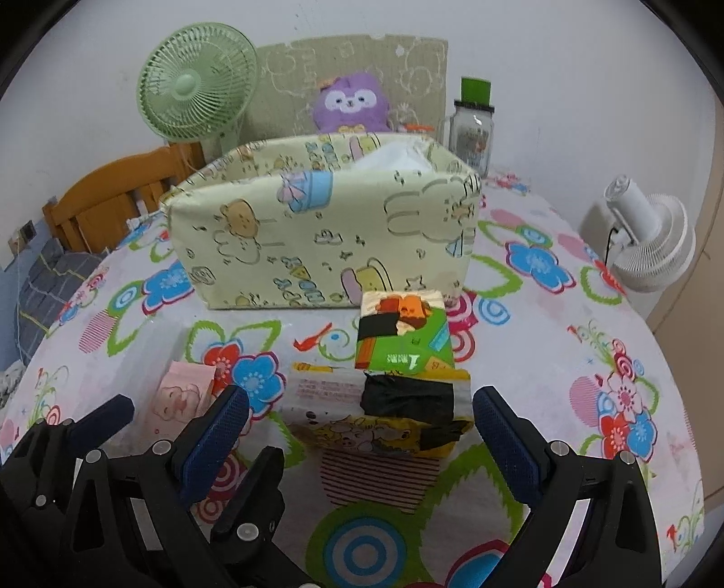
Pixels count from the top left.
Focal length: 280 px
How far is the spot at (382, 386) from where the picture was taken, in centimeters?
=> Around 10.0 cm.
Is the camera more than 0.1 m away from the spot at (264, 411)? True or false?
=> true
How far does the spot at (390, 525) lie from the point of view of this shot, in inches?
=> It's about 3.9 in away.
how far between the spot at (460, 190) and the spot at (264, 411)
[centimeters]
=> About 16.3 cm apart.
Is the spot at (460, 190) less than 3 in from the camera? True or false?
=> false
